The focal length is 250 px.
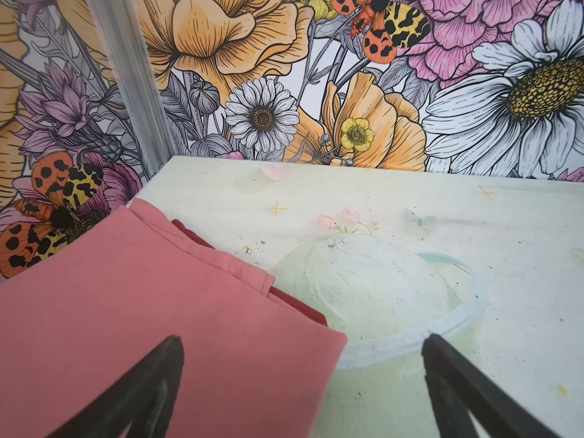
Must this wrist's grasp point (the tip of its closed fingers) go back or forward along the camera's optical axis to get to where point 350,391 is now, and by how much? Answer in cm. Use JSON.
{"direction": "forward", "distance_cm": 8.9}

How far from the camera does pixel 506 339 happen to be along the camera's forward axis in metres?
0.209

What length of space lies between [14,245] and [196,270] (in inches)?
8.78

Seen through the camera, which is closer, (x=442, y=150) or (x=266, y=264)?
(x=266, y=264)

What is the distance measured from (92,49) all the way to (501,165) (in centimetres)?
66.7

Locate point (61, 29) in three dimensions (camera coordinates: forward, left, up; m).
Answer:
(0.291, 0.266, 0.205)

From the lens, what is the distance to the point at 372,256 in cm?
27.9

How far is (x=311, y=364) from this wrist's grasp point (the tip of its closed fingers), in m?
0.054

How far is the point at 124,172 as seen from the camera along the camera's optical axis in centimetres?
40.8

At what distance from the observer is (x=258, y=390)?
0.440 ft

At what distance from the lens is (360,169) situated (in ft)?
1.383

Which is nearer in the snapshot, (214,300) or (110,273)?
(214,300)

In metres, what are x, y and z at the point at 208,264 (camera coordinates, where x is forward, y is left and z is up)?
(0.198, 0.065, -0.033)

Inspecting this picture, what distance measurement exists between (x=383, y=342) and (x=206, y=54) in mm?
432

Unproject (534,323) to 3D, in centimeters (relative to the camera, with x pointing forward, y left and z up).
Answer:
(22.0, -22.6, -9.0)

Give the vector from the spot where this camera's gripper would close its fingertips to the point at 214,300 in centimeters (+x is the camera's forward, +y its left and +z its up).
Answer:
(7.8, 5.7, -0.4)

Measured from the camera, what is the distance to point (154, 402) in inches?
3.37

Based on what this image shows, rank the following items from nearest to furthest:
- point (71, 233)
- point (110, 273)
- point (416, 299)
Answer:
point (110, 273) → point (416, 299) → point (71, 233)

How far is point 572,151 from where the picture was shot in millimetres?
400

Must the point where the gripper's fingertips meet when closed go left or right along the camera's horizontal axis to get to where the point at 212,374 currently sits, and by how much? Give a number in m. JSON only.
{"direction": "left", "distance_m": 0.047}

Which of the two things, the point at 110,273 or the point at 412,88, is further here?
the point at 412,88

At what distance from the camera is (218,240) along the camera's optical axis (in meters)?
0.296

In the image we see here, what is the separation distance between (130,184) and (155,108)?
0.420 feet

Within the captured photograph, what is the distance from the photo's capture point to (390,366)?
0.196m

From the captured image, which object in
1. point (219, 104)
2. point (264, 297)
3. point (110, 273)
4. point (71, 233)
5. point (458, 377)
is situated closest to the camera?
point (458, 377)

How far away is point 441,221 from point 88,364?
0.372 metres

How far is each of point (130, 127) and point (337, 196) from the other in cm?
35.1
